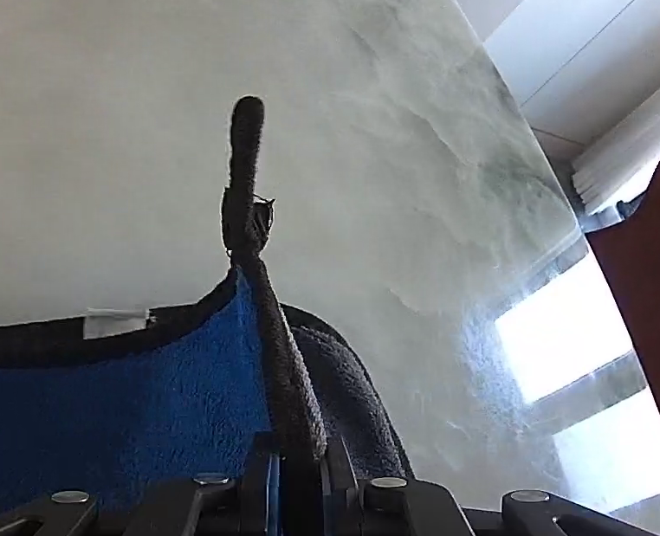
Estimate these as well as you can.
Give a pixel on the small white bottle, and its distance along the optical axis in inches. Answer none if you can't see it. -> none
